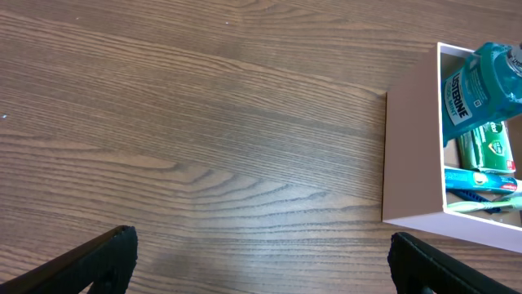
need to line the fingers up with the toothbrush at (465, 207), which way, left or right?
Right
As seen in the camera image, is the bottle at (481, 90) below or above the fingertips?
Above
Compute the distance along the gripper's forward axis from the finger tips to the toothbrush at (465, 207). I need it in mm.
Roughly 193 mm
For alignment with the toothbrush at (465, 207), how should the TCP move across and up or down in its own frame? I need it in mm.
255 mm right, then 139 mm down
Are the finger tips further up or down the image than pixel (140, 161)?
Down
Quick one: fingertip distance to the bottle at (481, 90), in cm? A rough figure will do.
Roughly 27 cm
